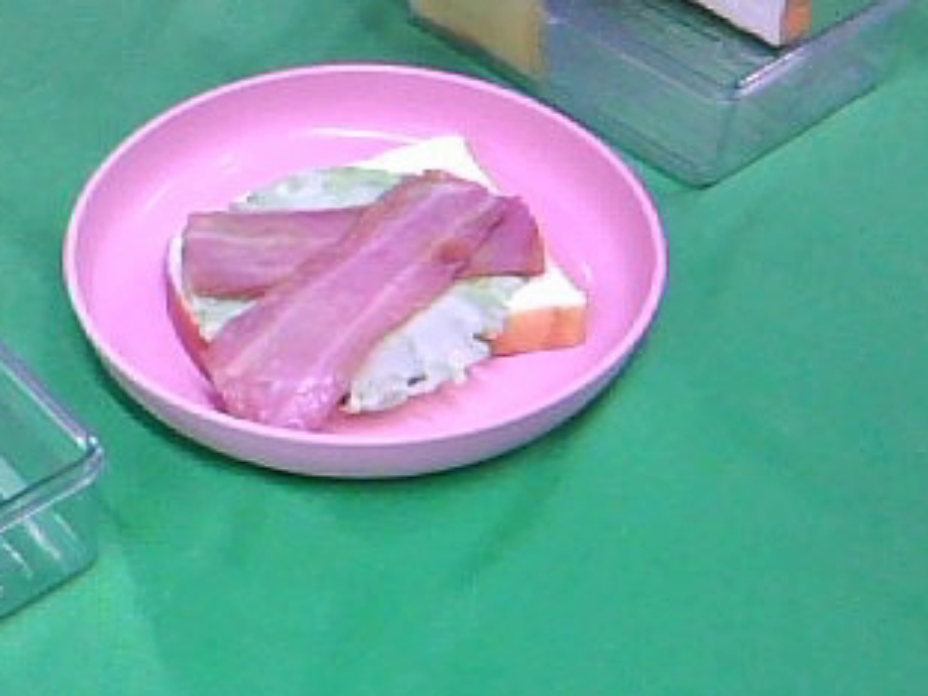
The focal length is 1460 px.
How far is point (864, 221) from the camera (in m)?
0.568
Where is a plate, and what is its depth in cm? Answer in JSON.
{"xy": [218, 144], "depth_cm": 57.5}
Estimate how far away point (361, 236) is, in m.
0.511
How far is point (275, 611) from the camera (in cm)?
45.1
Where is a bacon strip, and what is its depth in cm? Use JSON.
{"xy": [284, 364], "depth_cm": 48.5}
